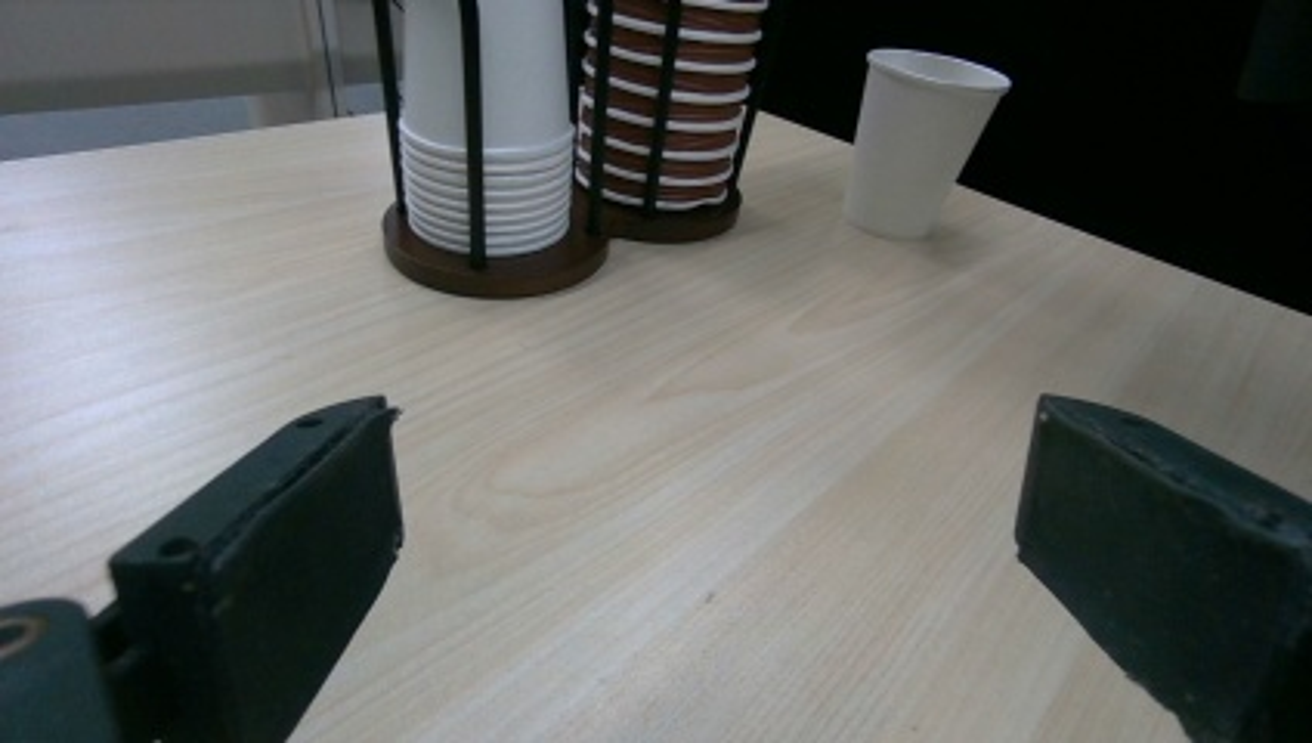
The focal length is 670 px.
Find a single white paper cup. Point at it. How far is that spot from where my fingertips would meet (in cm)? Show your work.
Where the fingertips would meet: pixel (712, 417), depth: about 11.4 cm
Single white paper cup: pixel (923, 140), depth: about 35.4 cm
Ahead = object depth - fingertip depth = 35.4 - 11.4 = 24.0 cm
Right of the fingertips: about 13.2 cm
Down from the fingertips: about -13.0 cm
Straight-line distance = sqrt(ahead^2 + right^2 + down^2) = sqrt(24.0^2 + 13.2^2 + (-13.0)^2) = 30.3 cm
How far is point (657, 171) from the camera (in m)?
0.334
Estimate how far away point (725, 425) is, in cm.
24.4
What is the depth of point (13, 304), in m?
0.245
